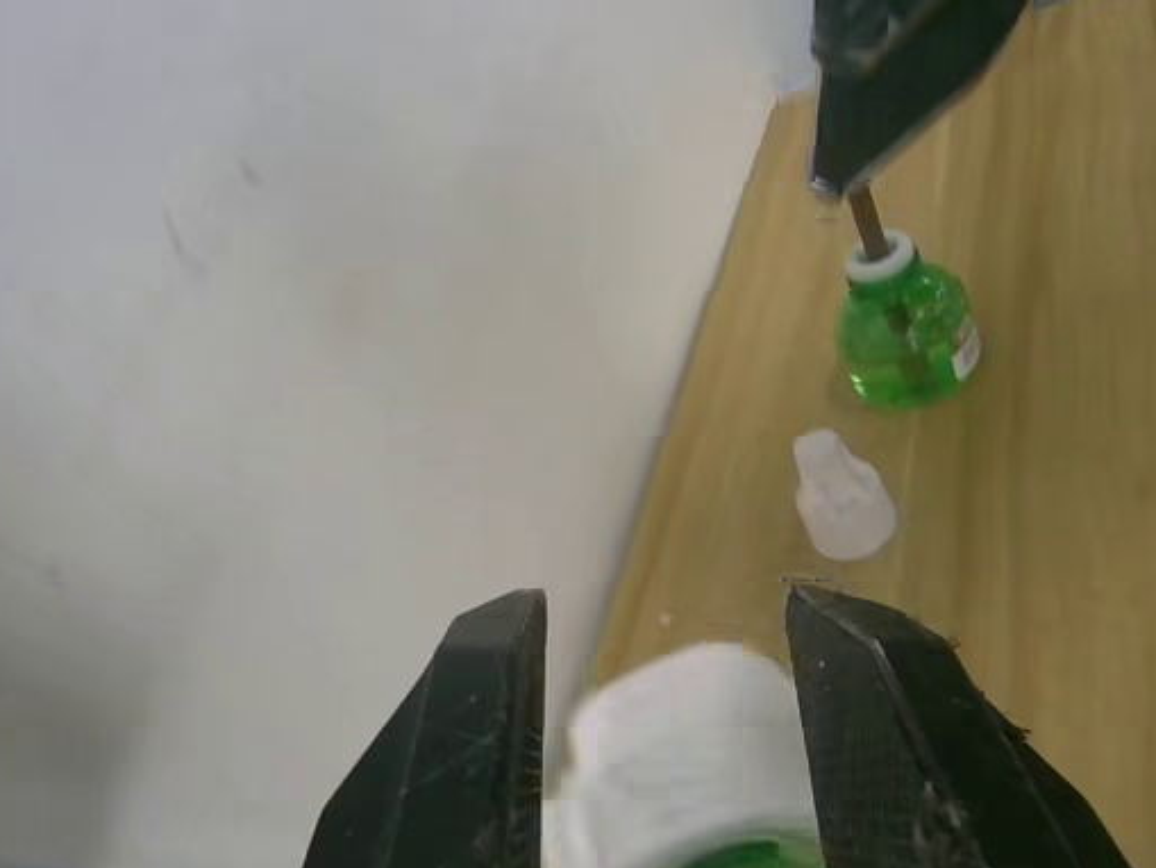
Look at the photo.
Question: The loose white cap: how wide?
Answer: about 0.027 metres

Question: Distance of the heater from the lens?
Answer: about 0.216 metres

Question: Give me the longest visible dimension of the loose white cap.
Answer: about 0.044 metres

